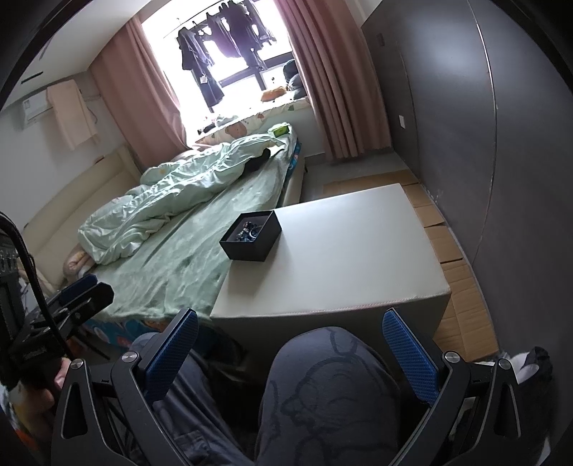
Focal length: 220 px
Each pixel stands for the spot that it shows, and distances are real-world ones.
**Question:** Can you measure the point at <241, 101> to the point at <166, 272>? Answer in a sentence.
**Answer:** The vector from the point at <241, 101> to the point at <166, 272> has a length of 2576mm.

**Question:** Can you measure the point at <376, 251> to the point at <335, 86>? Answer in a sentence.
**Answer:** The vector from the point at <376, 251> to the point at <335, 86> has a length of 1562mm.

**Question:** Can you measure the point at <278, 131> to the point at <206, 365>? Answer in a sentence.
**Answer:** The vector from the point at <278, 131> to the point at <206, 365> has a length of 1491mm.

